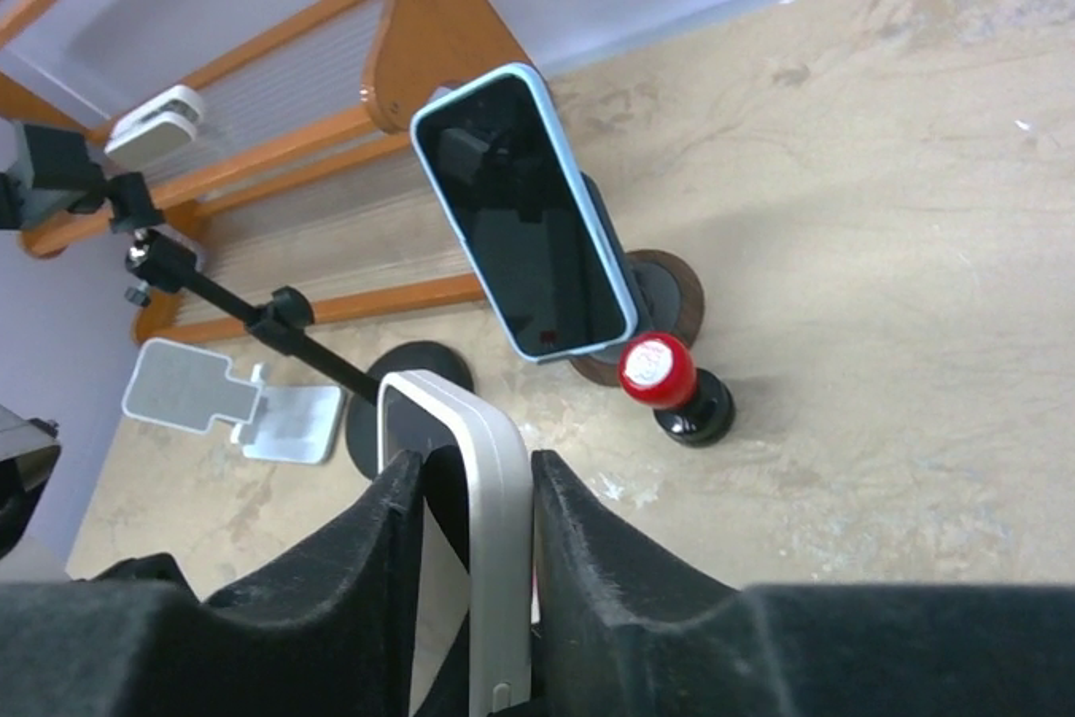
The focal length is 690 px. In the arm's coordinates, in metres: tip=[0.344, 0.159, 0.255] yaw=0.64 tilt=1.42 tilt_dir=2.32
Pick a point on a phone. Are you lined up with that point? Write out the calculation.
Phone: at (490, 142)
Spot straight below the gripper: (479, 463)
Offset right in the image: about -0.056 m
Offset up in the image: about 0.211 m
Image right, in the arm's axes = (cos(yaw), sin(yaw)) = (cos(0.64), sin(0.64)) = (0.802, 0.597)
Image up, in the arm's axes = (-sin(yaw), cos(yaw)) = (-0.597, 0.802)
Move = offset right * image right + offset up * image up = -0.056 * (0.802, 0.597) + 0.211 * (-0.597, 0.802) = (-0.171, 0.136) m
Goal = tip + move = (0.344, 0.159) + (-0.171, 0.136) = (0.173, 0.295) m
Length of the move = sqrt((-0.171)^2 + 0.136^2) = 0.218 m
Lined up (within 0.02 m)? 0.218 >= 0.02, so no
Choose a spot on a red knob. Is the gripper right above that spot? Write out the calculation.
Red knob: at (659, 374)
Spot straight below the gripper: (479, 463)
Offset right in the image: about -0.015 m (measured parallel to the ground, though from here the point appears right of the landing spot)
Offset up in the image: about 0.104 m
Image right, in the arm's axes = (cos(yaw), sin(yaw)) = (cos(0.64), sin(0.64)) = (0.802, 0.597)
Image up, in the arm's axes = (-sin(yaw), cos(yaw)) = (-0.597, 0.802)
Move = offset right * image right + offset up * image up = -0.015 * (0.802, 0.597) + 0.104 * (-0.597, 0.802) = (-0.074, 0.074) m
Goal = tip + move = (0.344, 0.159) + (-0.074, 0.074) = (0.270, 0.233) m
Length of the move = sqrt((-0.074)^2 + 0.074^2) = 0.105 m
Lined up (within 0.02 m)? 0.105 >= 0.02, so no
